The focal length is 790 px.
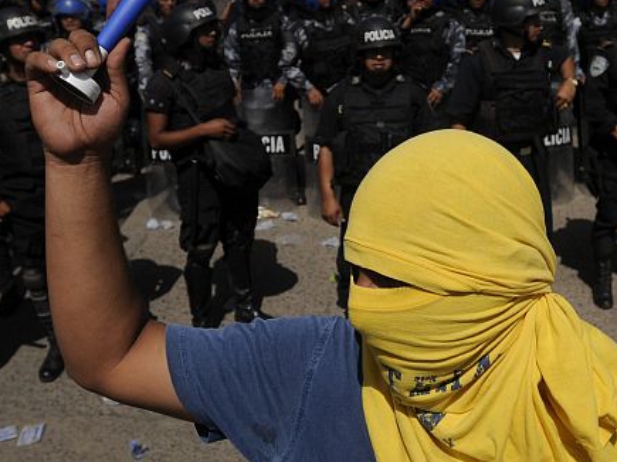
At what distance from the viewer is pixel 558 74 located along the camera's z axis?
20.6 feet

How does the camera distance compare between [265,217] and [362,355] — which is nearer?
[362,355]

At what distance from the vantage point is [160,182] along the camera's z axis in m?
8.29

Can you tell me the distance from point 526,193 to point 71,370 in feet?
2.82

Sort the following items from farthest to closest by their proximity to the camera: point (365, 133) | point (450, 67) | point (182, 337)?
point (450, 67) → point (365, 133) → point (182, 337)

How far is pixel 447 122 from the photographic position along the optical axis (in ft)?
17.8

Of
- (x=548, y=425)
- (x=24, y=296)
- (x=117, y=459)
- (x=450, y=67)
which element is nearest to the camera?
(x=548, y=425)

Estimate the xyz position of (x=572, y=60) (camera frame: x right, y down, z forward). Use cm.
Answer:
(214, -139, 618)

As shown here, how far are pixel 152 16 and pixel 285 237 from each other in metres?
2.88

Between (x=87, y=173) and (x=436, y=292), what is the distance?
602 millimetres

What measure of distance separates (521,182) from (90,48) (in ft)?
2.32

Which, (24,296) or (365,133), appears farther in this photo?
(24,296)

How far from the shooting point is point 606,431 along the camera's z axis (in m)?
1.23

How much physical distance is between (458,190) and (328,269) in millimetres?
5592

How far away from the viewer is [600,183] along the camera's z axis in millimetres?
5696

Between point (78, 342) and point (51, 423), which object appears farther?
point (51, 423)

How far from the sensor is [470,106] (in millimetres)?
5442

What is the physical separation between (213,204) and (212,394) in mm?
3986

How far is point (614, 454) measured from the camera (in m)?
1.24

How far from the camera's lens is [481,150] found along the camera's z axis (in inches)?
48.2

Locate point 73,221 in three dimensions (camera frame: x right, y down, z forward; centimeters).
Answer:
(-38, -2, 135)

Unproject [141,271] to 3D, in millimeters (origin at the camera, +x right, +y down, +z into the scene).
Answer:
(-1421, 347, 6988)

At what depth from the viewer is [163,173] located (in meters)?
8.26
